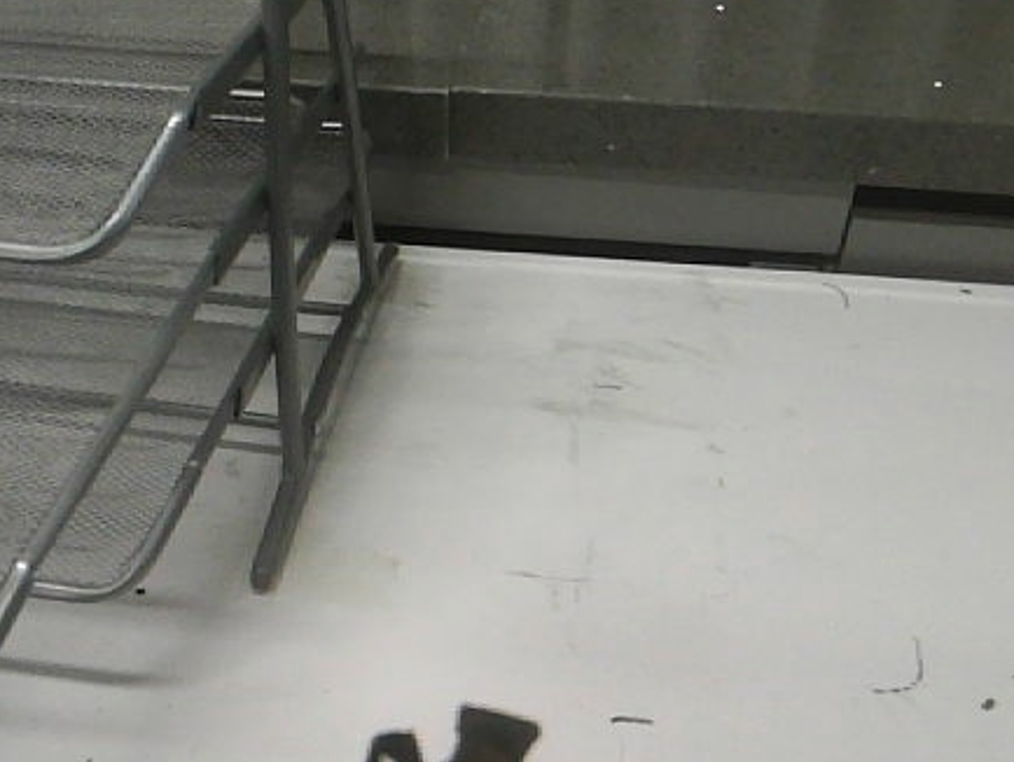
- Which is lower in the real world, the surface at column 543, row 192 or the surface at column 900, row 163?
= surface at column 543, row 192
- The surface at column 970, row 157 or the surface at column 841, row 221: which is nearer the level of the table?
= surface at column 841, row 221
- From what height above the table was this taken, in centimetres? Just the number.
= 32.7
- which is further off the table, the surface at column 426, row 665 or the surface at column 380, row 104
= surface at column 380, row 104
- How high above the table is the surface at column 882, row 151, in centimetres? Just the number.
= 7.8
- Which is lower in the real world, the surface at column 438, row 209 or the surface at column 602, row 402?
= surface at column 602, row 402
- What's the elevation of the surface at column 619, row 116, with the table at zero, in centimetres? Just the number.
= 8.8
